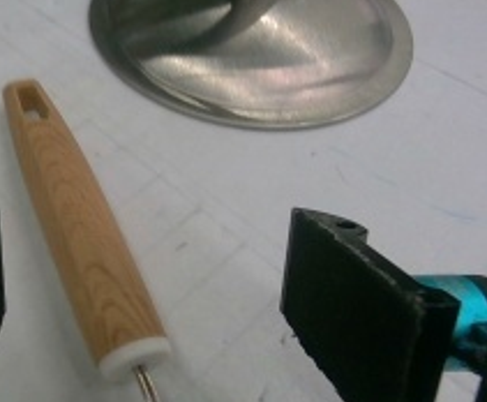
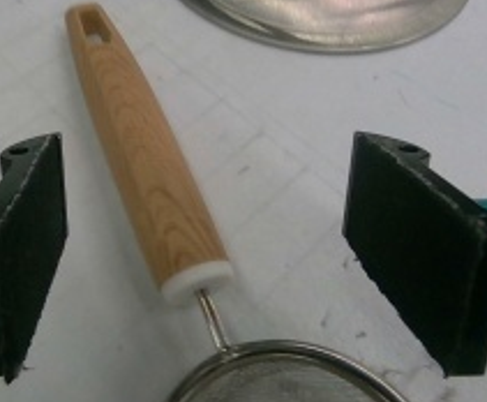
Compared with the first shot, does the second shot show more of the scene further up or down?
Down
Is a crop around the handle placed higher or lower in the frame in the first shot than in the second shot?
Lower
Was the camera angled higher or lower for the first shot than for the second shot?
Higher
